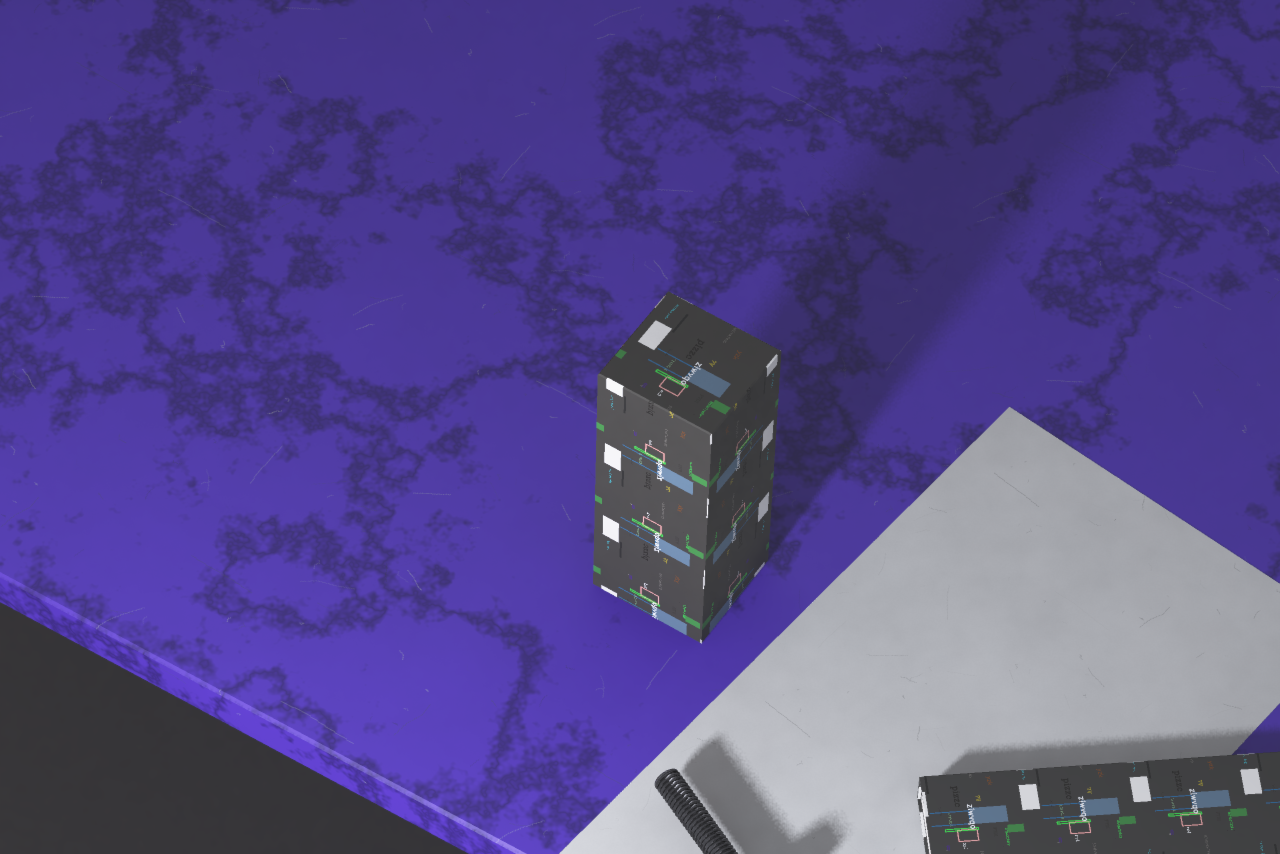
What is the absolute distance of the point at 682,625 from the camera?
127.23 inches

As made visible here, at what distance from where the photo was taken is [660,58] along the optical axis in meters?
3.495

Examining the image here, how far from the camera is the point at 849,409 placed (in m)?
3.336

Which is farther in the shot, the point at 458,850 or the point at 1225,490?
the point at 458,850

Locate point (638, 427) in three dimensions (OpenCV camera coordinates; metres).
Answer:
(-0.001, 0.000, 3.114)

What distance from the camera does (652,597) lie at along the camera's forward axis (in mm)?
3229

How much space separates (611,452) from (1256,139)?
21.11 inches

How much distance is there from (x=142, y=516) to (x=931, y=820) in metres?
0.494

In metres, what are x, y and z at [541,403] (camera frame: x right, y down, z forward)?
(-0.057, -0.014, 3.334)

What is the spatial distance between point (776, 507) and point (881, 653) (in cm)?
11.7

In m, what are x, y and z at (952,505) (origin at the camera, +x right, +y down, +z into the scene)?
(0.180, 0.045, 3.296)

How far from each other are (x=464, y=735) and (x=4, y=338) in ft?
1.277

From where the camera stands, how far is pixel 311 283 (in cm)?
338.5

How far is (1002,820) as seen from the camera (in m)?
3.140

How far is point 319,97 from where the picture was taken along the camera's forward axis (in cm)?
347.1

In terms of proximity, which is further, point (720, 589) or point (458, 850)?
point (458, 850)

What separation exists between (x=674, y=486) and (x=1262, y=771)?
362 millimetres

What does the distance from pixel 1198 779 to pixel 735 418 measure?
330mm

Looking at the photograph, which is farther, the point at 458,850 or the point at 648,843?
the point at 458,850

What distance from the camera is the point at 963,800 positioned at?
314.8 cm

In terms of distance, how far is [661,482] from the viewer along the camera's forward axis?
123.60 inches
